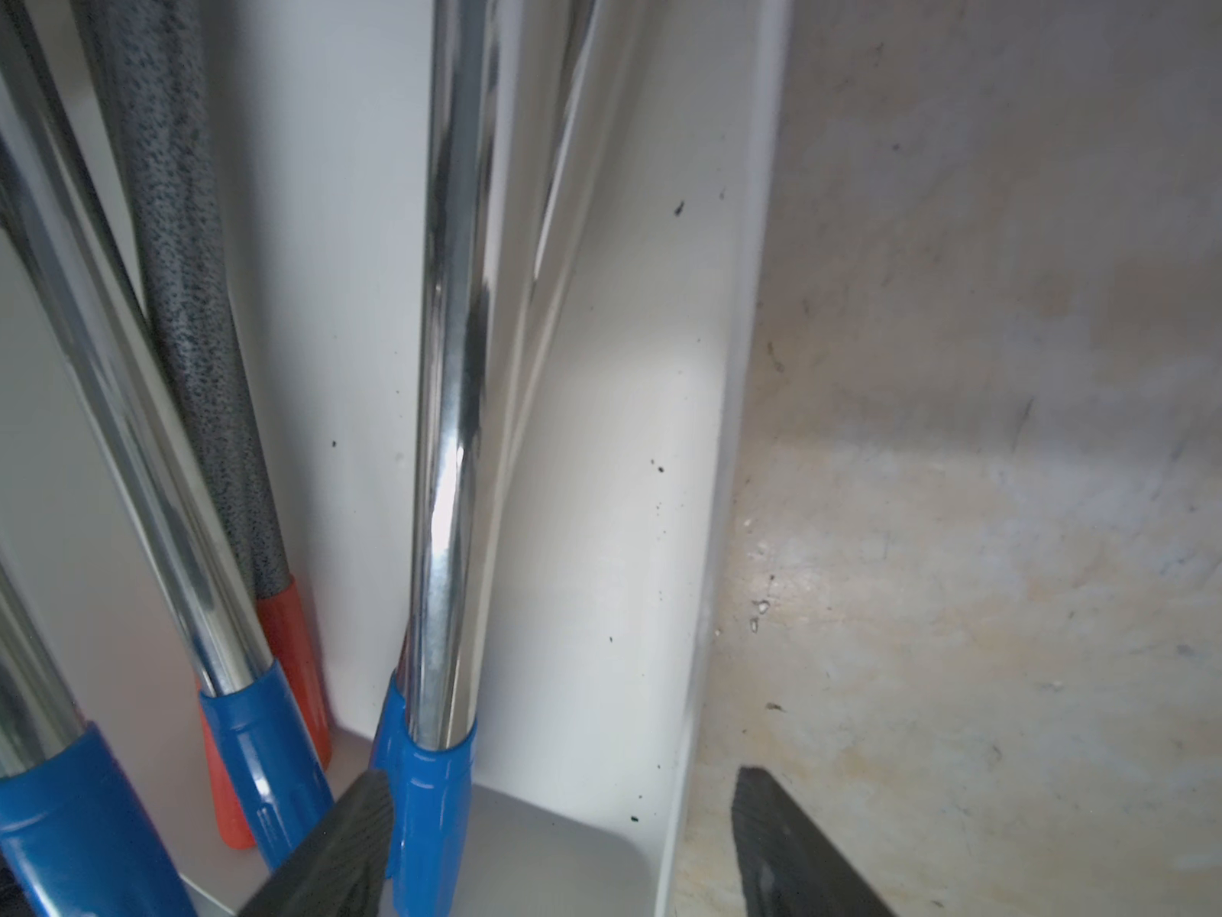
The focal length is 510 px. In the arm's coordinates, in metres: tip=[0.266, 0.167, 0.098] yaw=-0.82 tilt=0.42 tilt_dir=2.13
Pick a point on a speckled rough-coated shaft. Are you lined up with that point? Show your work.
Speckled rough-coated shaft: at (145, 49)
Where the gripper would land: (674, 551)
Gap right in the image ≈ -0.136 m
Gap up in the image ≈ 0.127 m
Image right, in the arm's axes = (cos(yaw), sin(yaw)) = (cos(-0.82), sin(-0.82)) = (0.682, -0.731)
Image up, in the arm's axes = (-sin(yaw), cos(yaw)) = (0.731, 0.682)
Move = gap right × image right + gap up × image up = -0.136 × (0.682, -0.731) + 0.127 × (0.731, 0.682) = (0.000, 0.186) m
Goal = tip + move = (0.266, 0.167) + (0.000, 0.186) = (0.266, 0.353) m
Distance to move = √(0.000² + 0.186²) = 0.186 m
Lined up (within 0.02 m)? 0.186 ≥ 0.02, so no
